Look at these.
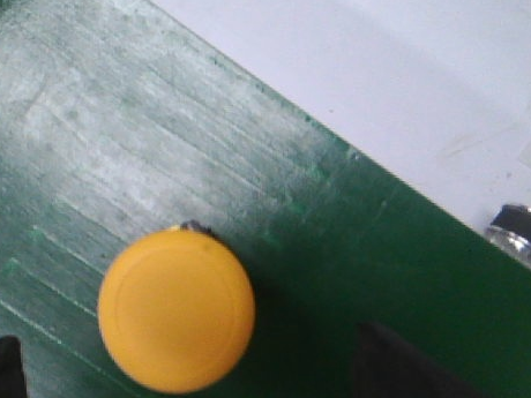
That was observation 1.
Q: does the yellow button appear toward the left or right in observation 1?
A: Left.
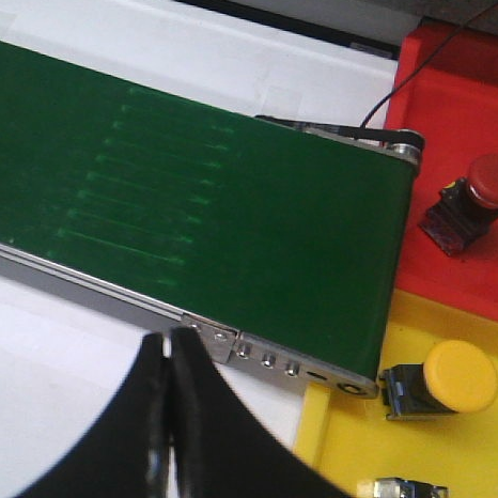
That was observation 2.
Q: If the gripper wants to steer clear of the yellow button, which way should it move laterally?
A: Left.
